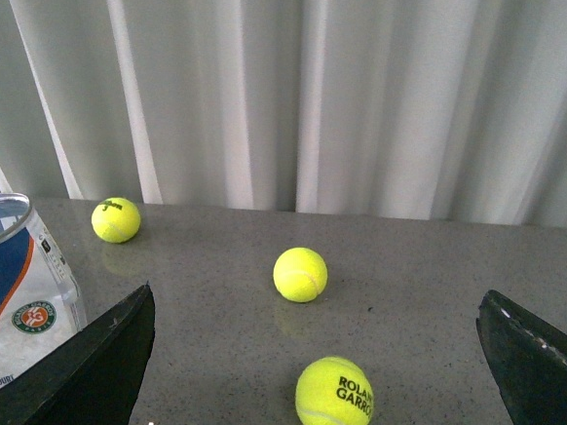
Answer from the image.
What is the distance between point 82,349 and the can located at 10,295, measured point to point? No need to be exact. about 0.22m
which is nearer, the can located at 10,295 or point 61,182 the can located at 10,295
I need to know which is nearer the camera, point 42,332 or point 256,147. point 42,332
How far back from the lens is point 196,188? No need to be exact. about 0.73m
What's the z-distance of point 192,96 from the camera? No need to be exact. about 0.63m
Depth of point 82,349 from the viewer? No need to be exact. about 0.07m
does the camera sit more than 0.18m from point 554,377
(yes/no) no
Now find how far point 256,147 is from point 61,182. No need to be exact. about 0.39m
